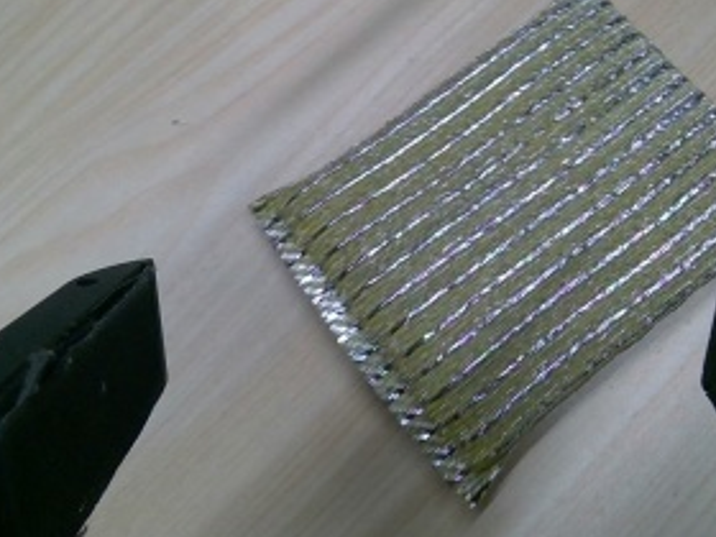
- Do you know how wide the glittery yellow-and-silver cloth is?
- approx. 3.6 inches
- Can you estimate how long the glittery yellow-and-silver cloth is?
- approx. 5.1 inches
